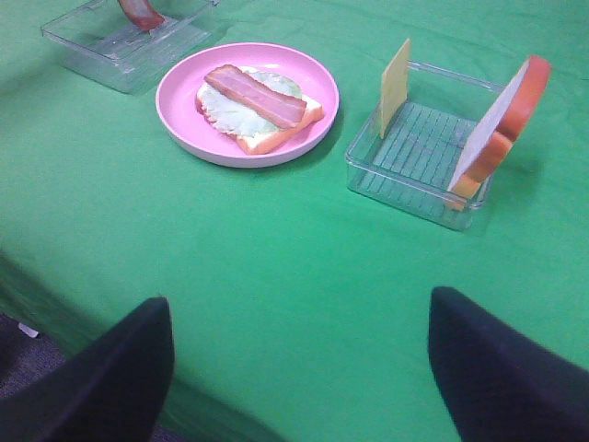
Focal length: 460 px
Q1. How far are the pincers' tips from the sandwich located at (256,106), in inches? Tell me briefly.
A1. From the fingertips, the distance to the sandwich located at (256,106) comes to 16.0 in.

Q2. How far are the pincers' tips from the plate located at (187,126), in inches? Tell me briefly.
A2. From the fingertips, the distance to the plate located at (187,126) comes to 16.9 in.

